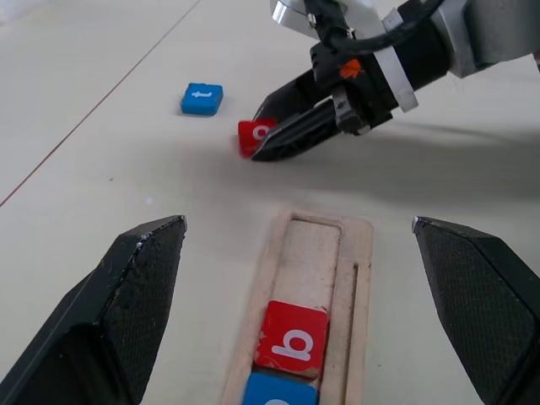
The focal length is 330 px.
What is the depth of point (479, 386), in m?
0.070
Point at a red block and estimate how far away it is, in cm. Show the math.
Pixel: (291, 346)
Opposite edges: (260, 331), (325, 347)
Size in the image = √((325 − 260)² + (347 − 331)²) = 67 px
Physical size ≈ 3.1 cm
Distance from the camera = focal length × physical size ÷ size in the image = 330 × 3.1 ÷ 67 = 15.3 cm
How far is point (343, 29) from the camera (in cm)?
17.8
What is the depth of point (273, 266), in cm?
18.9
